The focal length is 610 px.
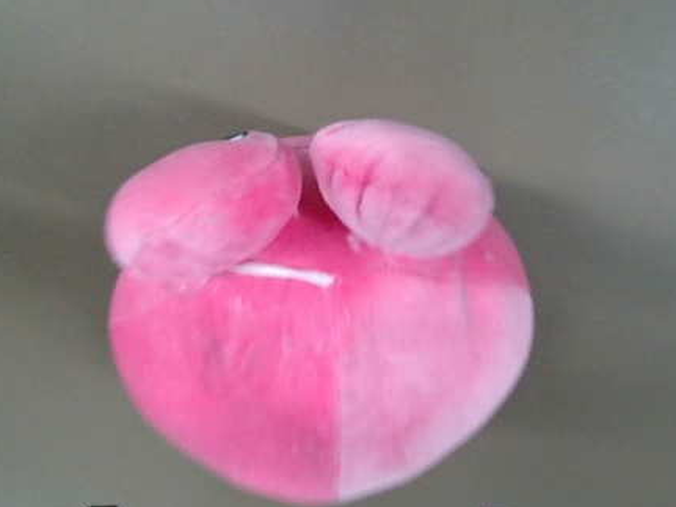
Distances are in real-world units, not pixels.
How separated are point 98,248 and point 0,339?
88mm

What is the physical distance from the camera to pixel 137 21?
0.31 metres

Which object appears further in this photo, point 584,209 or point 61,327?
point 61,327

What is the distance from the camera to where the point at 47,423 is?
378 mm

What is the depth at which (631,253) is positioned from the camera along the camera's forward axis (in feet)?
1.12

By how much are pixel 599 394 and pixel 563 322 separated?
0.06 m

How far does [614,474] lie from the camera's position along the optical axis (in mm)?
389

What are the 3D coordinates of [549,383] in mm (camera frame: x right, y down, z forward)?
(131, 81, 368)

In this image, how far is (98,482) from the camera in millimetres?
392

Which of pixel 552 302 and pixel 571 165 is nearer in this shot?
pixel 571 165

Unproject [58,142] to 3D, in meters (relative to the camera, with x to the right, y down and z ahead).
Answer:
(-0.147, -0.058, 0.326)

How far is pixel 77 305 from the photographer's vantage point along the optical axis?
354mm

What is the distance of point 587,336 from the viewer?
0.36 m

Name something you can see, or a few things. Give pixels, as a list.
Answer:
- toy [328, 333]

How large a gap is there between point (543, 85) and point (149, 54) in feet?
0.66

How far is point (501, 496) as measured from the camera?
1.293ft

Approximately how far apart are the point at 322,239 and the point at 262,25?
0.421ft

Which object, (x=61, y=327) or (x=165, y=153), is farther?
(x=61, y=327)
